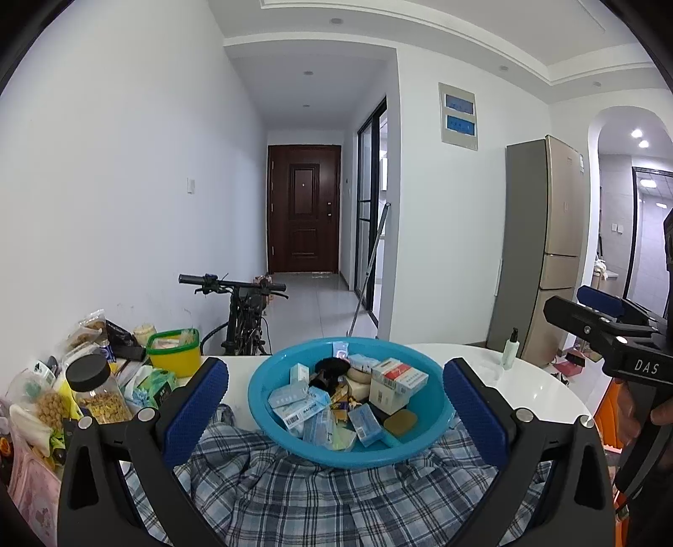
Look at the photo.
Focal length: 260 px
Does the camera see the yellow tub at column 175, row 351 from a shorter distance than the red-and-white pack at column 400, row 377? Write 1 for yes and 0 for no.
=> 0
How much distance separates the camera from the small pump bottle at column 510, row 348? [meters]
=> The small pump bottle at column 510, row 348 has a depth from the camera of 0.553 meters.
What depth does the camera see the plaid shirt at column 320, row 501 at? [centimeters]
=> The plaid shirt at column 320, row 501 is at a depth of 26.7 centimeters.
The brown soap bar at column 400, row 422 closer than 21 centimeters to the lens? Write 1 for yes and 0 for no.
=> 0
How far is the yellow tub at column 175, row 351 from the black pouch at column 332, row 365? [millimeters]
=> The 3D distance between the yellow tub at column 175, row 351 and the black pouch at column 332, row 365 comes to 355 millimeters.
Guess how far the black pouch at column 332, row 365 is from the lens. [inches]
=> The black pouch at column 332, row 365 has a depth from the camera of 19.1 inches.
